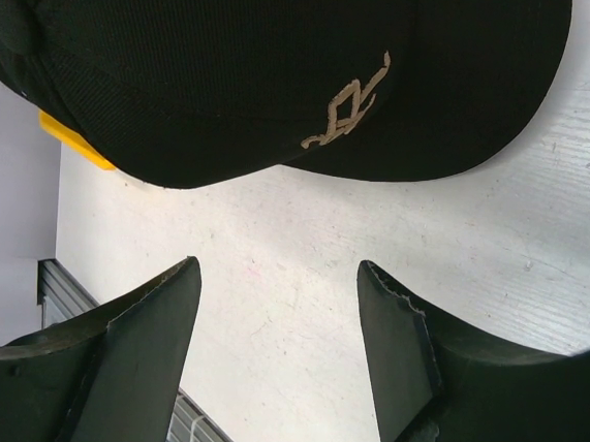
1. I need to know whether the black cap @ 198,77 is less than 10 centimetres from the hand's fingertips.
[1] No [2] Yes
[2] Yes
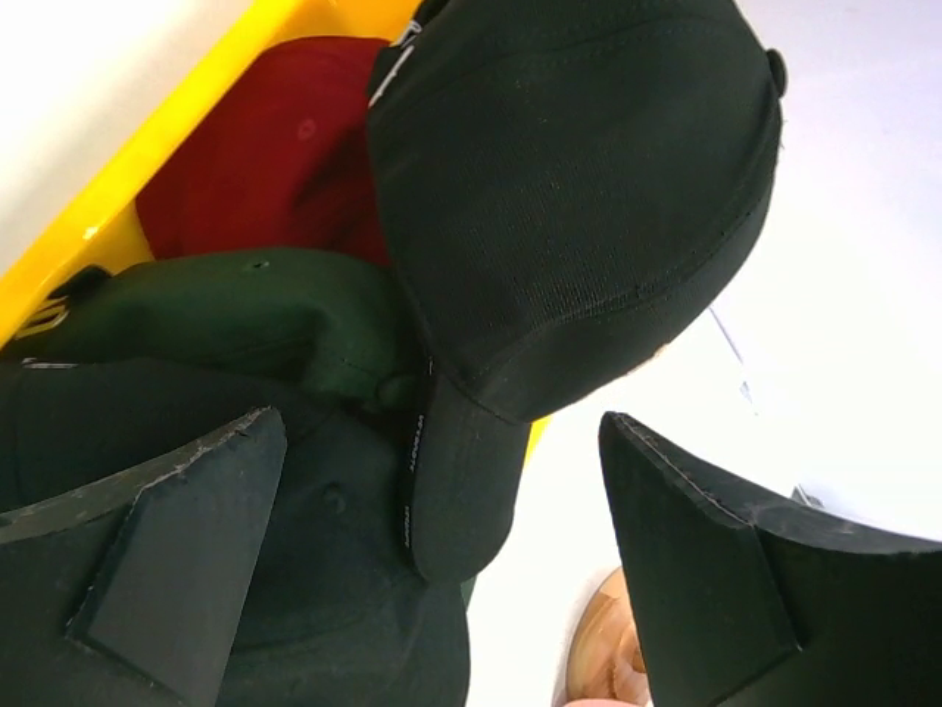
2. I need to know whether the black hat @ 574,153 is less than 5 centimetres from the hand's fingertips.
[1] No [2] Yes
[1] No
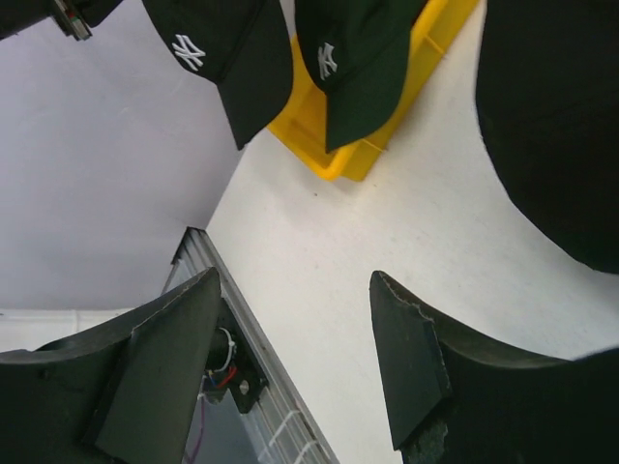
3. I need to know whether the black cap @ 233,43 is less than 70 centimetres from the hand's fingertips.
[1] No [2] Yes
[2] Yes
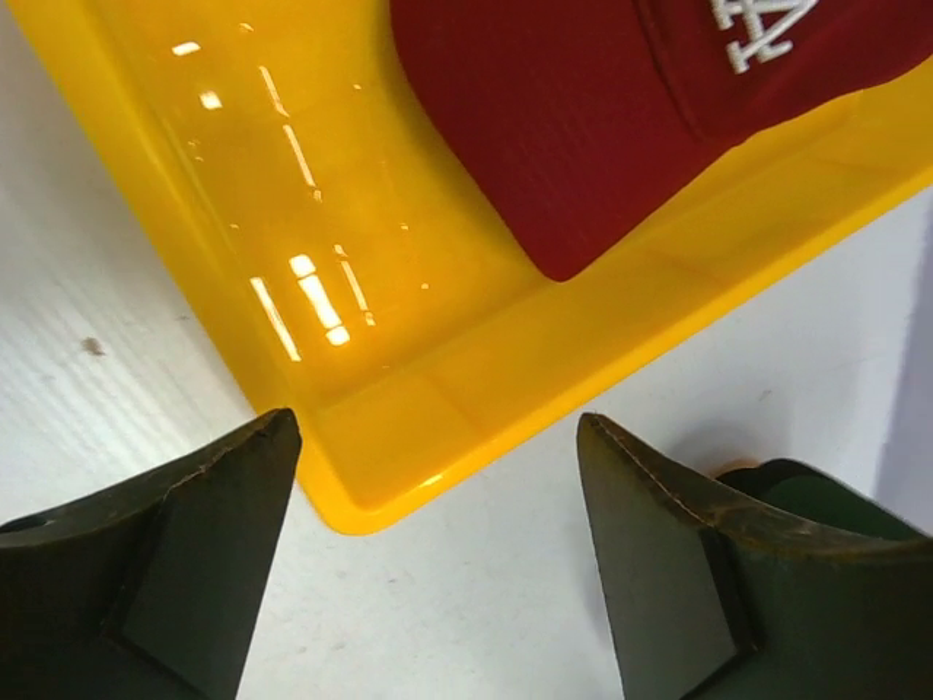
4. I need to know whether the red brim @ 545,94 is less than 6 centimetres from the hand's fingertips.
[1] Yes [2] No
[2] No
